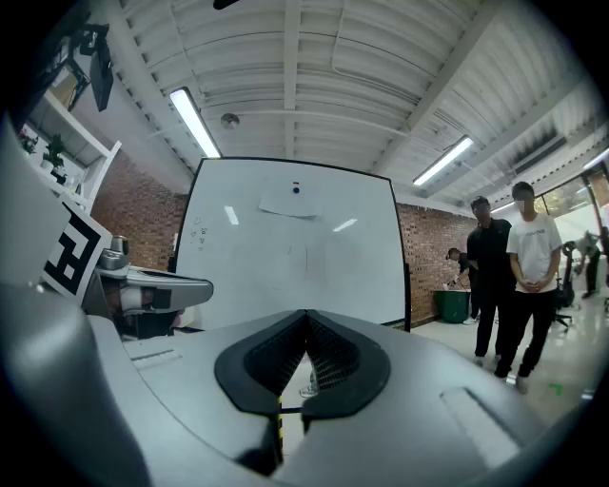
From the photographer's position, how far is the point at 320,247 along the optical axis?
65.1 centimetres

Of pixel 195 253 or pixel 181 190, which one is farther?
pixel 181 190

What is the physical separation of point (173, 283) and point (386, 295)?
0.812m

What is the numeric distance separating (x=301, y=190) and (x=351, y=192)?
0.282m

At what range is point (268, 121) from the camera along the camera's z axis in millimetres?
1460

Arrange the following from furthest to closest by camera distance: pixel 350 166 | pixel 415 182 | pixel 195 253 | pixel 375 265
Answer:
1. pixel 350 166
2. pixel 415 182
3. pixel 375 265
4. pixel 195 253

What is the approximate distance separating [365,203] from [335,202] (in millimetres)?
187

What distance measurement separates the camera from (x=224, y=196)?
2.044 feet

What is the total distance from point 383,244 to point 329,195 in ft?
1.274

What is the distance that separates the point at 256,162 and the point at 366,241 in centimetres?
71.8

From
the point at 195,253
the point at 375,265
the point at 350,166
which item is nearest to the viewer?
the point at 195,253

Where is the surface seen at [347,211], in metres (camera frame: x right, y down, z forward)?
(0.223, -0.158, 0.720)

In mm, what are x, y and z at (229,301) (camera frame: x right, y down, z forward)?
(-311, 250, 532)

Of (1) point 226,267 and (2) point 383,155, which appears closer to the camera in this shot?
(1) point 226,267

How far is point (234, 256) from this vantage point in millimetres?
576

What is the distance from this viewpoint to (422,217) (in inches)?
105.68

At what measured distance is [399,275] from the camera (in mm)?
696

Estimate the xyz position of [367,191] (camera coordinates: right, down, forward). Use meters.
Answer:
(0.368, -0.294, 0.775)

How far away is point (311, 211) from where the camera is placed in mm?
683

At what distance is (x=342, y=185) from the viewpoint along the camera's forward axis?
0.750 meters

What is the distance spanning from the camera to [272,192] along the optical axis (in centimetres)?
67.1

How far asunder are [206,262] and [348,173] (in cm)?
87.4
